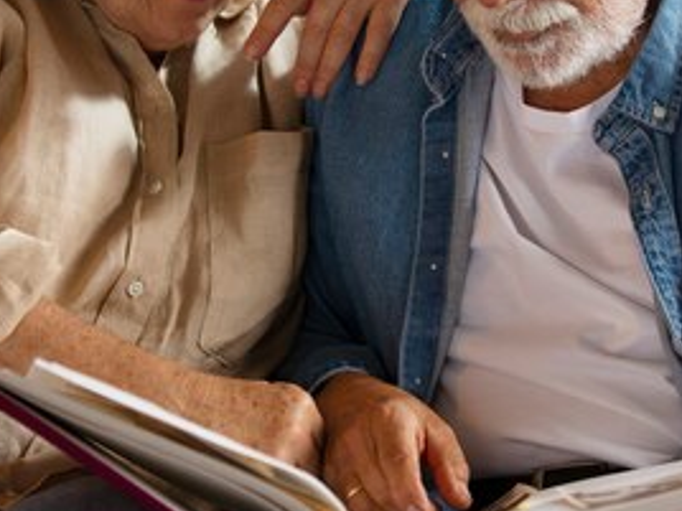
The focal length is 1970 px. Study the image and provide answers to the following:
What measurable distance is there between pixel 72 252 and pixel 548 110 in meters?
0.45

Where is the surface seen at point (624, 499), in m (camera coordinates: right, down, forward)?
(0.20, 0.17, 1.37)

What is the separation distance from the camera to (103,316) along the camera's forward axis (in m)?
1.77

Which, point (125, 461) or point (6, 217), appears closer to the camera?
point (125, 461)

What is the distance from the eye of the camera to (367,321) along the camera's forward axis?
73.1 inches

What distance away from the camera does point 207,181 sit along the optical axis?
71.9 inches

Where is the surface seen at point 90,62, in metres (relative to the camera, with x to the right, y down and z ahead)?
(-0.23, -0.18, 1.79)

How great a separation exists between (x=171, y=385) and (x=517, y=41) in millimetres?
415

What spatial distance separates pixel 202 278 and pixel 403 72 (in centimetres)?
27

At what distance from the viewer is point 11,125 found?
175 centimetres

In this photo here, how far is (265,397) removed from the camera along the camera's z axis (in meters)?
1.60

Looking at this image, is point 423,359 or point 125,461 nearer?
point 125,461

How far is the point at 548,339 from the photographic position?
1755 millimetres

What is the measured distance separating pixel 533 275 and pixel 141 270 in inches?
13.9

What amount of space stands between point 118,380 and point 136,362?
0.07 ft

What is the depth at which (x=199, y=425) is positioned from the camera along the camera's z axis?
1.42 meters

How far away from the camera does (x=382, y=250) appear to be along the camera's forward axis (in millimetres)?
1804

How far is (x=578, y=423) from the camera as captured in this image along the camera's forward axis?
1.73 metres

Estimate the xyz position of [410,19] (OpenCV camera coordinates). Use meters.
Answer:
(0.07, -0.22, 1.84)

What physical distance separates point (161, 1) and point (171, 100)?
10 cm

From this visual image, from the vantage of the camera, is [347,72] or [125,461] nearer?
[125,461]
